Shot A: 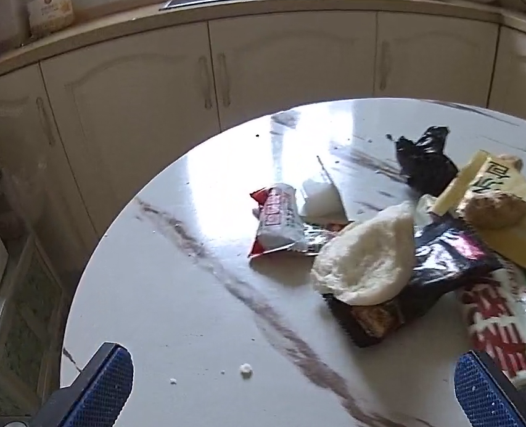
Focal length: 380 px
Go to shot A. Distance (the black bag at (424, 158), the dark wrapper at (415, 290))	5 inches
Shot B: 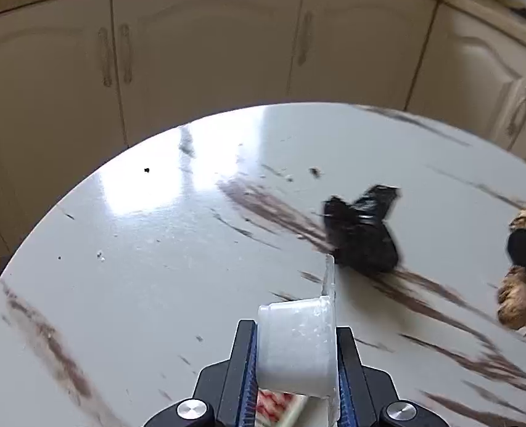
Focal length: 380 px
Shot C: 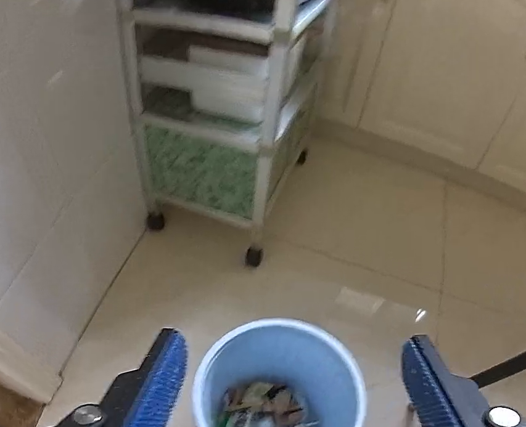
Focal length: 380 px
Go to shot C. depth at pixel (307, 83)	37 inches
